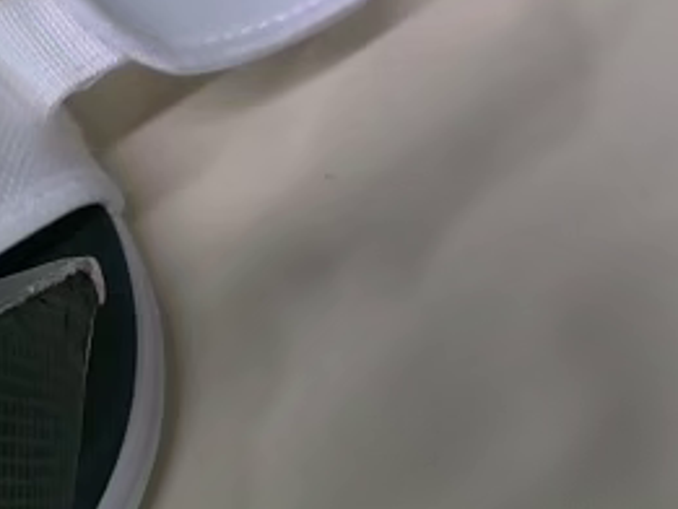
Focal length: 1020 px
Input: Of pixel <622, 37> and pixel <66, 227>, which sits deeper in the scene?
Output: Pixel <622, 37>, I'd say.
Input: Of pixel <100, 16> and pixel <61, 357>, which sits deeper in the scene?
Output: Pixel <100, 16>, I'd say.
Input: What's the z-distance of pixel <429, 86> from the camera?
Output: The camera is 0.208 m from pixel <429, 86>.
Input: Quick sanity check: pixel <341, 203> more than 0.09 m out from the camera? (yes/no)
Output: Yes
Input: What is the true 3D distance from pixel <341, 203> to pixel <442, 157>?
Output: About 0.023 m apart.
